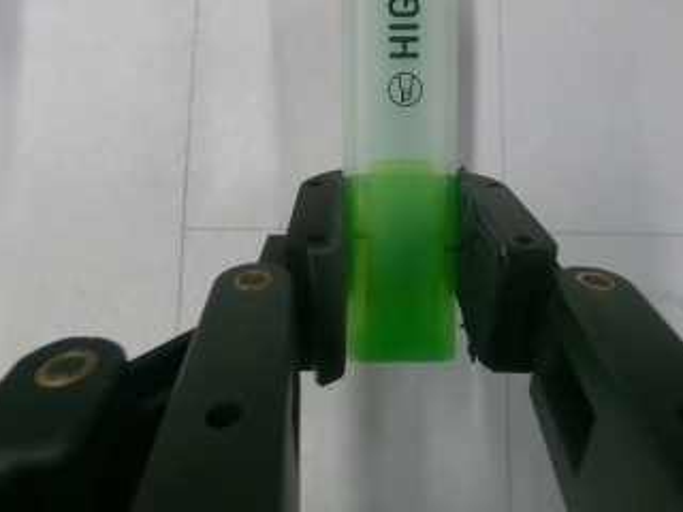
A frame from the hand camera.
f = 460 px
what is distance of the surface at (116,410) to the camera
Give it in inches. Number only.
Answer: 2.5
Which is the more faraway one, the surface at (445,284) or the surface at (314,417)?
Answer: surface at (314,417)
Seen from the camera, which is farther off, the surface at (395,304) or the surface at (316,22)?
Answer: surface at (316,22)
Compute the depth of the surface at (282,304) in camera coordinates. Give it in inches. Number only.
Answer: 2.9
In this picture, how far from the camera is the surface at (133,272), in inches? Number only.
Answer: 5.4
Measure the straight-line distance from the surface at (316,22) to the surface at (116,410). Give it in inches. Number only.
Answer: 4.8
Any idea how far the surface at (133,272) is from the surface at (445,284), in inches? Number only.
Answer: 3.6
